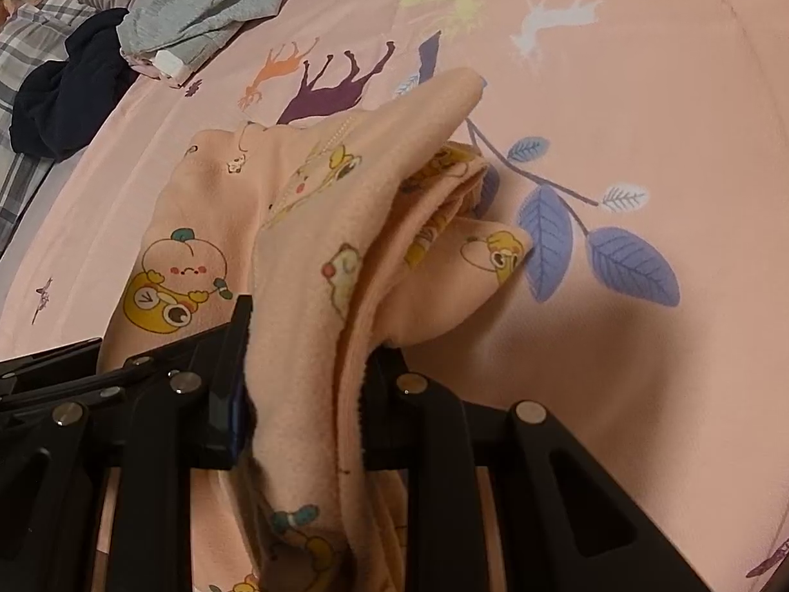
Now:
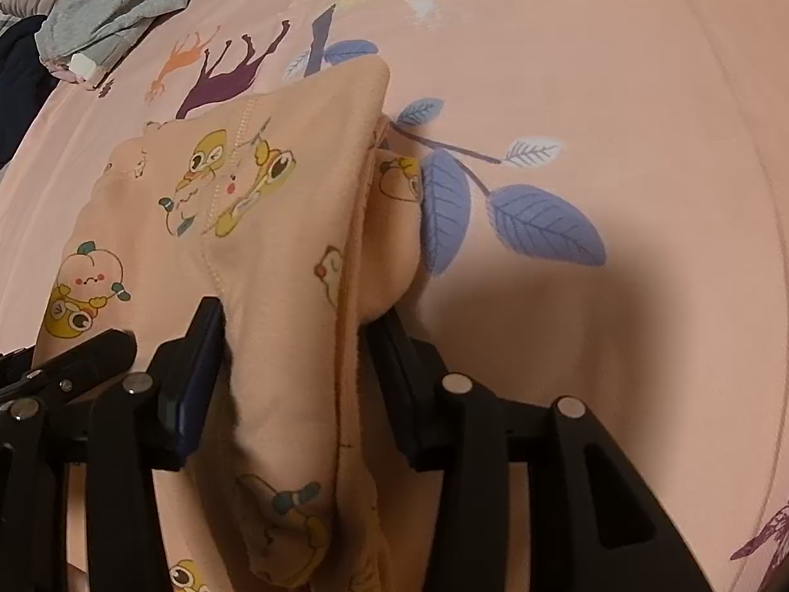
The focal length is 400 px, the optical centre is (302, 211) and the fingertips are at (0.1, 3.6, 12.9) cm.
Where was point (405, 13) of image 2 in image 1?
[509, 49]
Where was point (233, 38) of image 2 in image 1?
[334, 52]
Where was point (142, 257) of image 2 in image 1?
[247, 255]
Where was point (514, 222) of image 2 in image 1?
[608, 262]
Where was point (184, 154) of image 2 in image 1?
[291, 161]
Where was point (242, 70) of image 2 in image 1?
[347, 86]
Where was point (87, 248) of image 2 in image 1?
[184, 235]
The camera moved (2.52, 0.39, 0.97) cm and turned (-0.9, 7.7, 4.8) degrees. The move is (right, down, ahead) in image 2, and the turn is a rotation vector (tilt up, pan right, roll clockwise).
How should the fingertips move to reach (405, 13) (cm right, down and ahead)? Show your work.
In image 1: (509, 49)
Lens distortion: too large to triangulate
Depth by eye ~ 18.0 cm
Right of the camera ~ 5.2 cm
Down from the camera ~ -10.0 cm
From the fingertips = (right, down, depth) - fingertips = (5.2, -10.0, 18.0) - (0.1, 3.6, 12.9) = (5.1, -13.6, 5.1) cm
Is that point where the fingertips would close? no
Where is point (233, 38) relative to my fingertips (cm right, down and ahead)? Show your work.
In image 1: (334, 52)
Lens distortion: too large to triangulate
Depth by eye ~ 25.6 cm
Right of the camera ~ -4.8 cm
Down from the camera ~ -12.0 cm
From the fingertips = (right, down, depth) - fingertips = (-4.8, -12.0, 25.6) - (0.1, 3.6, 12.9) = (-4.9, -15.6, 12.7) cm
Is that point where the fingertips would close? no
